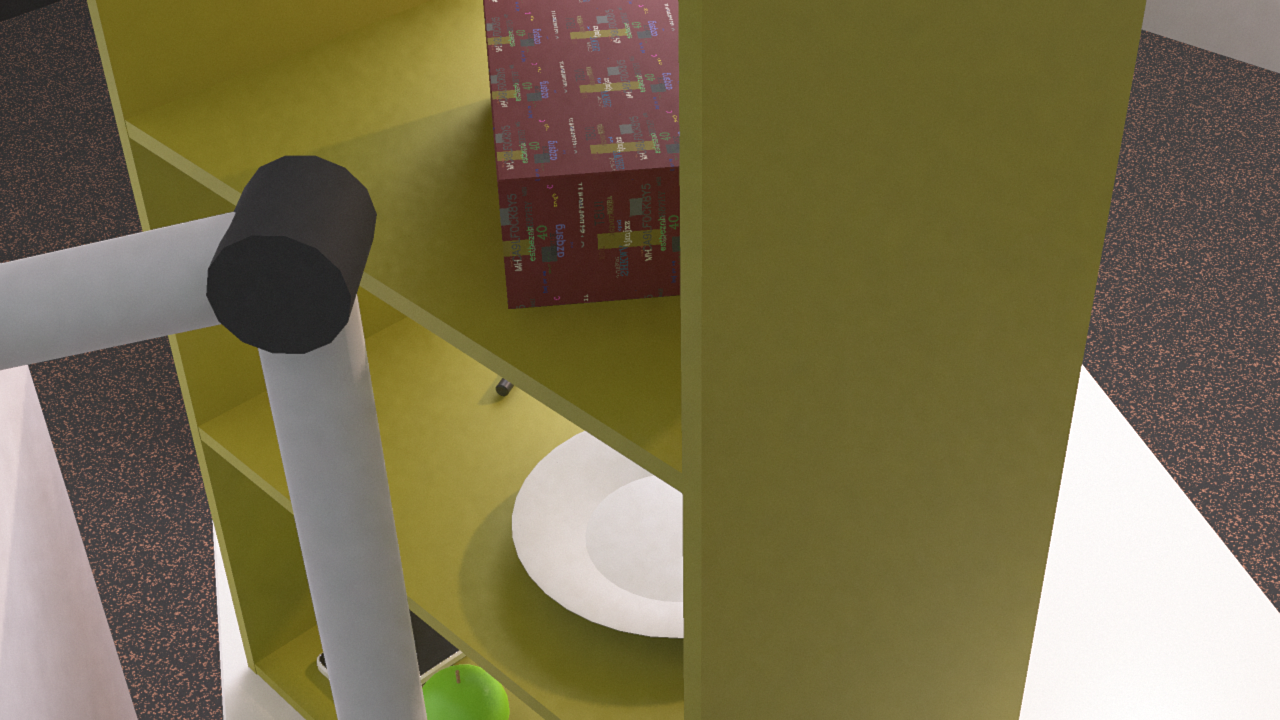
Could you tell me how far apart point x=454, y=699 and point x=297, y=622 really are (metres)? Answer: 0.18
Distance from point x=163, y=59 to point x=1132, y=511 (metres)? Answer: 0.81
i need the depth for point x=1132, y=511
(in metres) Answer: 1.27
